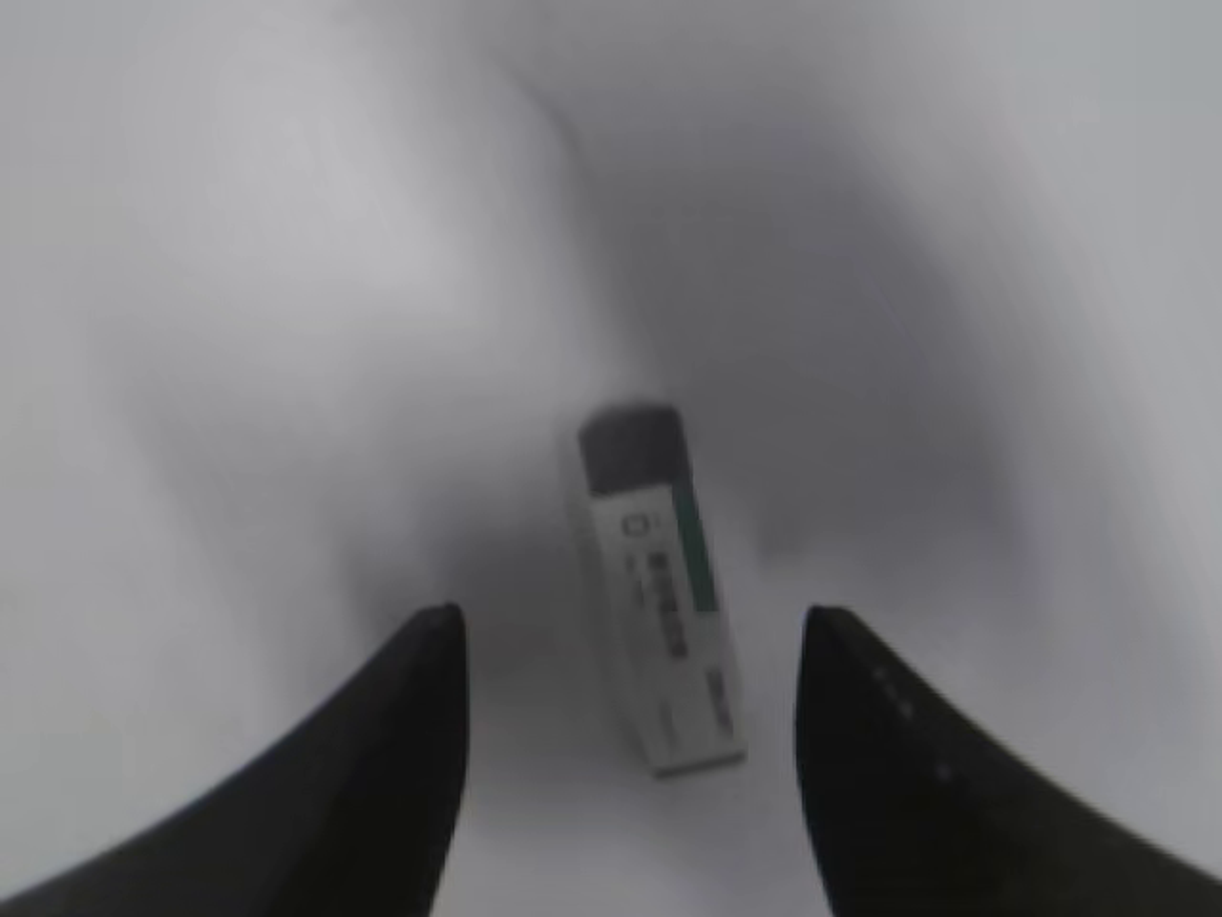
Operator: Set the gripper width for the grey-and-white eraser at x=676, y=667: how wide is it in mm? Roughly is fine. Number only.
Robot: 17
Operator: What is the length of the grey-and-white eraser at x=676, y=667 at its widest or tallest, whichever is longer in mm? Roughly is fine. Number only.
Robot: 58
